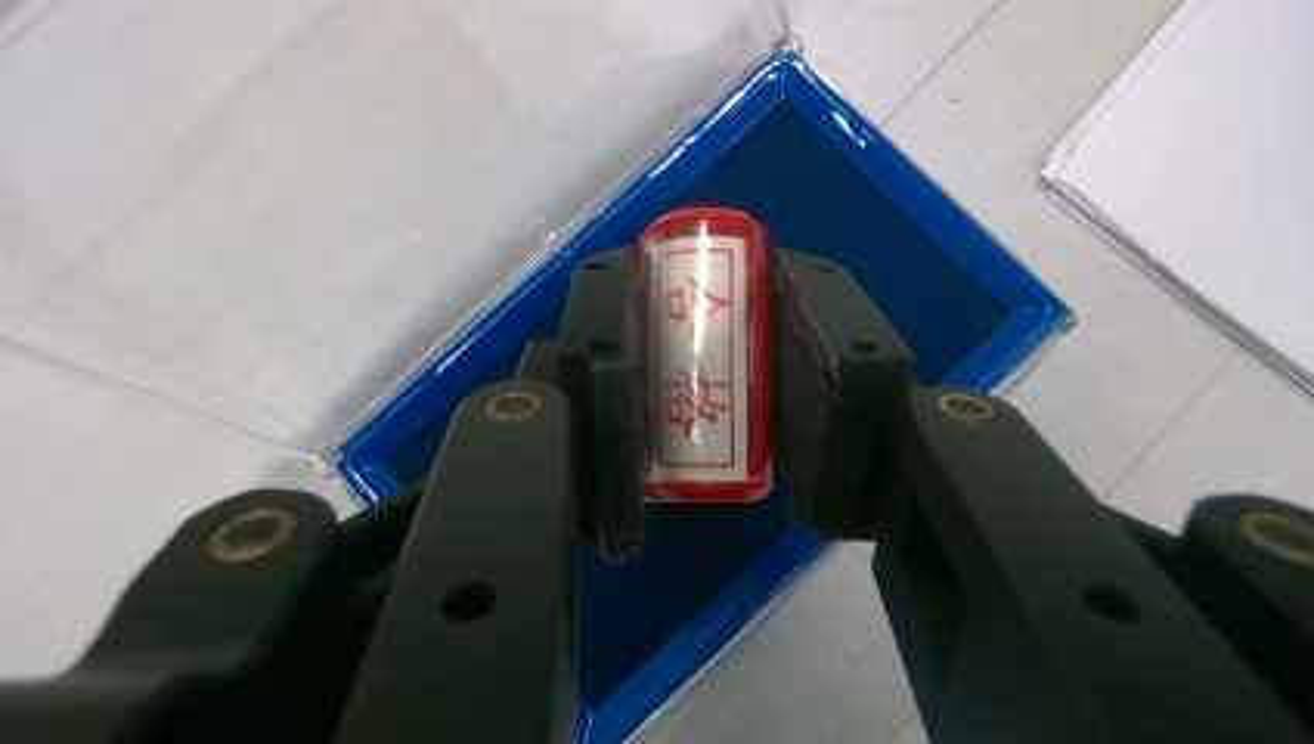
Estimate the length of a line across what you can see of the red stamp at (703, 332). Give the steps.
True size ≈ 4.5 cm
Edge pixels: (702, 208), (706, 500)
Apparent size = √((706 − 702)² + (500 − 208)²) = 292 px
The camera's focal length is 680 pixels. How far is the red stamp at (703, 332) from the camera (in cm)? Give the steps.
Distance = focal length × true size / apparent size = 680 × 4.5 / 292 = 10.5 cm
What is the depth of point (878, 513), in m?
0.089
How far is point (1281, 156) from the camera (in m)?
0.149
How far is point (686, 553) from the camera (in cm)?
13.5
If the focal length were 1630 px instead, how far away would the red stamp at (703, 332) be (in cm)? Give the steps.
Distance = focal length × true size / apparent size = 1630 × 4.5 / 292 = 25.1 cm
